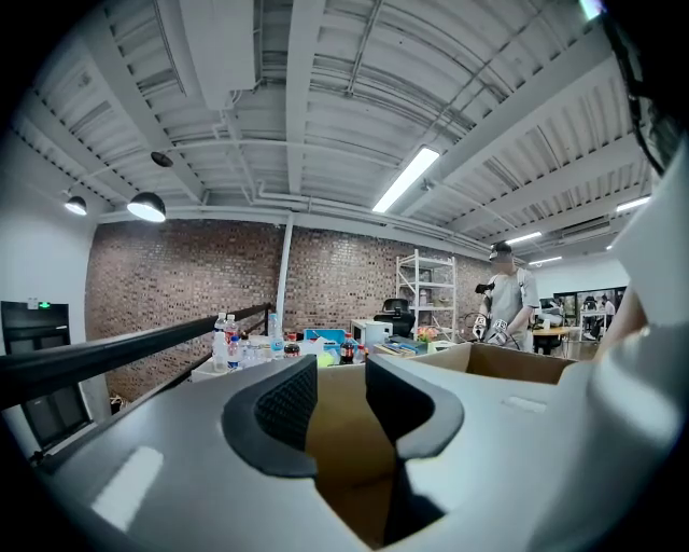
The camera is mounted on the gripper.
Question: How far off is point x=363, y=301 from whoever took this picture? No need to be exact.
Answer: approximately 10 ft

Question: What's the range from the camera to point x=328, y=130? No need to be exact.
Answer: approximately 5 ft

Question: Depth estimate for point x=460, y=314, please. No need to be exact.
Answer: approximately 12 ft

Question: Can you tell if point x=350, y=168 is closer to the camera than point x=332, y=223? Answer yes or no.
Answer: yes

